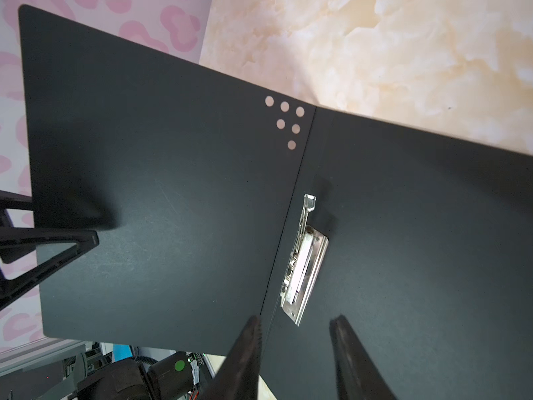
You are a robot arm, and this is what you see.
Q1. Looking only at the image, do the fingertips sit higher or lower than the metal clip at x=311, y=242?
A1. lower

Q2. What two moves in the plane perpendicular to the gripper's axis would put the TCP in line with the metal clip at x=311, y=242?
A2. right by 0.019m / down by 0.048m

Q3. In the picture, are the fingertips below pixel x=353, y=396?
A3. no

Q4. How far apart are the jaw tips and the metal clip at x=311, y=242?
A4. about 0.130m

